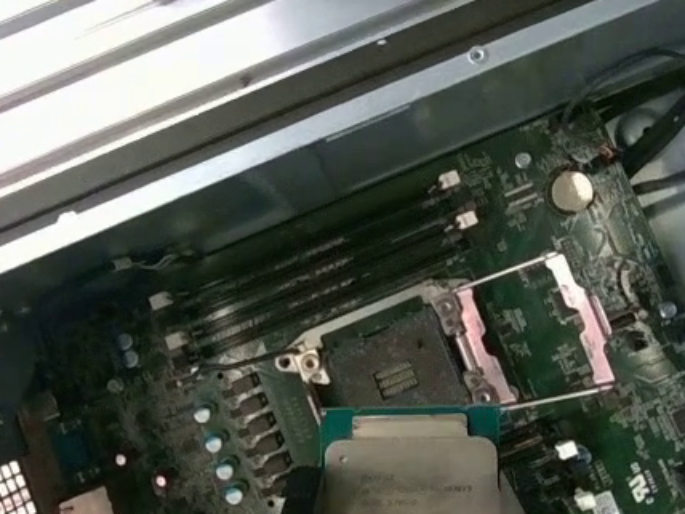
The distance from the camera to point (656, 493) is 29.5 cm.
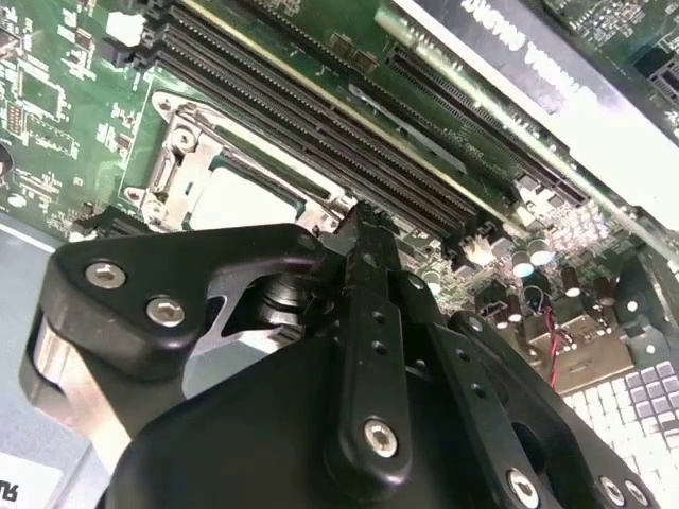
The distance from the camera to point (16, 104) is 17.2 cm.
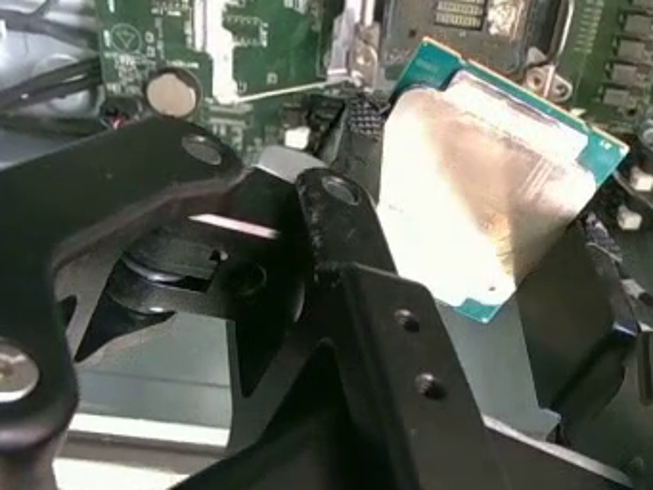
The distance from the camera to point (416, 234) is 15.0 cm.
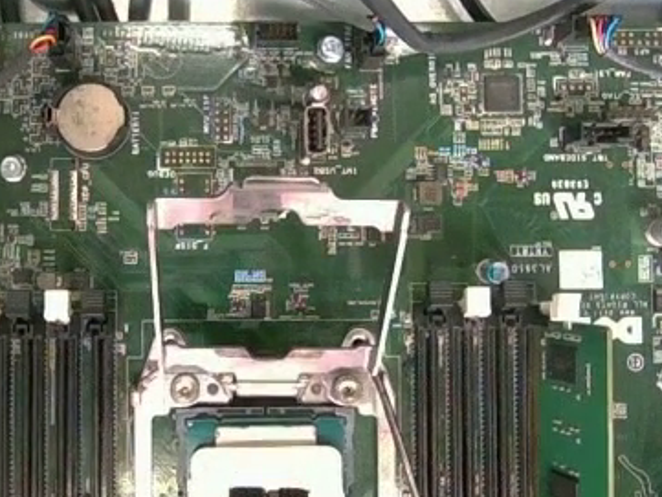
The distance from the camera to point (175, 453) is 20.6 cm.
